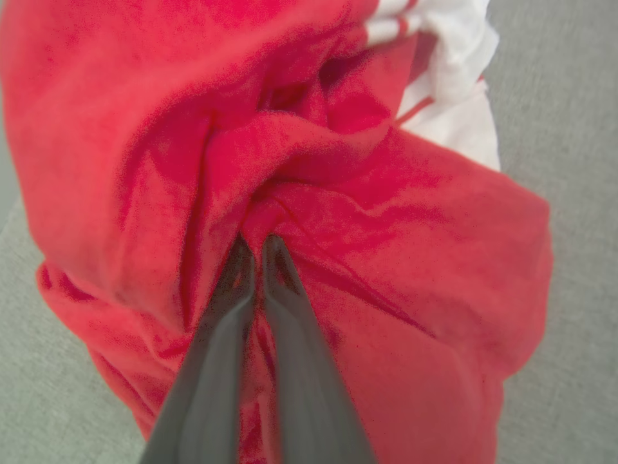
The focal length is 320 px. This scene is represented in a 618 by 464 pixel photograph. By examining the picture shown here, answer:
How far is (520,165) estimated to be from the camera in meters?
0.171

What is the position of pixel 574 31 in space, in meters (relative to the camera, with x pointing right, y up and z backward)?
(0.164, 0.123, -0.197)

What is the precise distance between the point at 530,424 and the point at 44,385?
0.241 meters

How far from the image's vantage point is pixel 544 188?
16.7 cm

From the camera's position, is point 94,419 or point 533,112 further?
point 533,112

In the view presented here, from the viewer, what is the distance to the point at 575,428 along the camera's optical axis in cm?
14.3

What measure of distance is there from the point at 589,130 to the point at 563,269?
80 mm

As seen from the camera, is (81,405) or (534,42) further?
(534,42)

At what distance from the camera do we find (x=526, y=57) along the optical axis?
18.9 cm

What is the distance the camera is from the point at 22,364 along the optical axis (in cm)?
15.6

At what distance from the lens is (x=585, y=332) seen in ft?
0.497

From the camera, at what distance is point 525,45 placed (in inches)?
7.55

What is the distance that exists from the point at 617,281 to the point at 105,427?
262mm

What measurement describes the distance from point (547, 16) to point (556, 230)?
142 mm

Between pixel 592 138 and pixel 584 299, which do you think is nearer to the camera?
pixel 584 299

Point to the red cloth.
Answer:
(392, 258)

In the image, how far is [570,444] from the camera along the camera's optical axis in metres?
0.142

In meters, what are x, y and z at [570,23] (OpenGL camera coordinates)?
(0.163, 0.130, -0.199)
